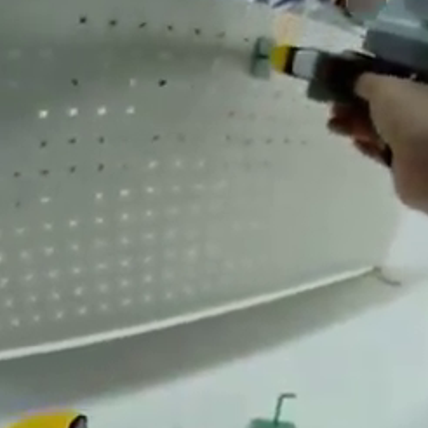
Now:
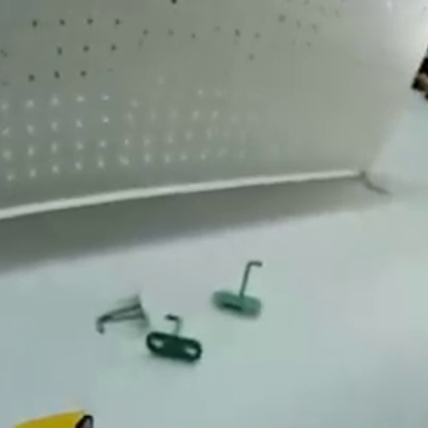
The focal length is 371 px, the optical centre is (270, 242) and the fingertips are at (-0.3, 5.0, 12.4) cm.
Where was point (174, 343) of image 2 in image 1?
out of view
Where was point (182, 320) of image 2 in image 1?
out of view
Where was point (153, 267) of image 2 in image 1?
[190, 400]
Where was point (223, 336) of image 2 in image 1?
out of view
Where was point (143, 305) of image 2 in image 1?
out of view
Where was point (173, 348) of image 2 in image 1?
out of view
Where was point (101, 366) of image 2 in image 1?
out of view
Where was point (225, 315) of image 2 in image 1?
out of view
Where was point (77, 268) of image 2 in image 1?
[116, 406]
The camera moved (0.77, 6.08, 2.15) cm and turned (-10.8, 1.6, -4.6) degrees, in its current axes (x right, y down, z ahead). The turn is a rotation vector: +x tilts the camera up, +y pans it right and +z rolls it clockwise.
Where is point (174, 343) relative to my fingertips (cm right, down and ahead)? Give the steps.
In image 1: out of view, so can't triangulate
Depth by eye ≈ 26.7 cm
Right of the camera ≈ -7.2 cm
Down from the camera ≈ 7.7 cm
From the fingertips = (right, down, depth) − fingertips = (-7.2, 7.7, 26.7) − (-0.3, 5.0, 12.4) = (-6.9, 2.7, 14.3) cm
Would closing now pinch that exact spot? no
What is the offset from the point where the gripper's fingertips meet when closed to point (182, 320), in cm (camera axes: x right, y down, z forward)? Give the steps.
In image 1: out of view, so can't triangulate
Depth by eye ≈ 30.5 cm
Right of the camera ≈ -7.5 cm
Down from the camera ≈ 6.7 cm
From the fingertips = (right, down, depth) − fingertips = (-7.5, 6.7, 30.5) − (-0.3, 5.0, 12.4) = (-7.2, 1.7, 18.1) cm
Would closing now pinch that exact spot? no
